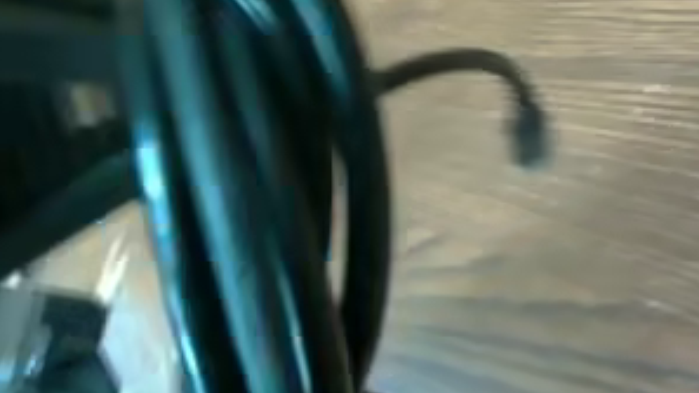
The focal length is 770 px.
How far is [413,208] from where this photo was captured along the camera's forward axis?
41.0 cm

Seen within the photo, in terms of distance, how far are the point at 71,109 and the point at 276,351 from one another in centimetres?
10.5

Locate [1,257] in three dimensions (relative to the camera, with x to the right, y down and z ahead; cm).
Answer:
(-6.6, 1.1, 14.2)

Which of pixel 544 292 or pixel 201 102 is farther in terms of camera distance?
pixel 544 292

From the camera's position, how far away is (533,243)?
330 mm

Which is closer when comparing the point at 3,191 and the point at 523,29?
the point at 3,191

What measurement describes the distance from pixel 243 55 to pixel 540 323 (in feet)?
0.880

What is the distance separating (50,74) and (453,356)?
10.54 inches

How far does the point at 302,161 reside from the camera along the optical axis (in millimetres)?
72

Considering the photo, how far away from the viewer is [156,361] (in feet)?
2.353

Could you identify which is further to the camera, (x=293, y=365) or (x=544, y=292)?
(x=544, y=292)

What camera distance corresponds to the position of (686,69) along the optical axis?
0.280m

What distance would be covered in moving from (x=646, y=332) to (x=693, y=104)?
0.083 metres

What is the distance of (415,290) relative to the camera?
39.4 centimetres

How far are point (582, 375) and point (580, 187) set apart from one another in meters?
0.074

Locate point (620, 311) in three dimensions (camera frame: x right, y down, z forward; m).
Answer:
(0.098, 0.042, 0.283)

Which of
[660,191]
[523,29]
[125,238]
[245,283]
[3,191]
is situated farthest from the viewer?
[125,238]

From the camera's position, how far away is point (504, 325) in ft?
1.093

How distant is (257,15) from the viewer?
0.238 ft

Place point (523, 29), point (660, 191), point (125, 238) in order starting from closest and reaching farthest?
point (660, 191), point (523, 29), point (125, 238)

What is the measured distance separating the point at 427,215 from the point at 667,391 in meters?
0.162

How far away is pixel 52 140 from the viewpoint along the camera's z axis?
150mm

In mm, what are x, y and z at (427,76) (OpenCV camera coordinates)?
(43, -67, 425)
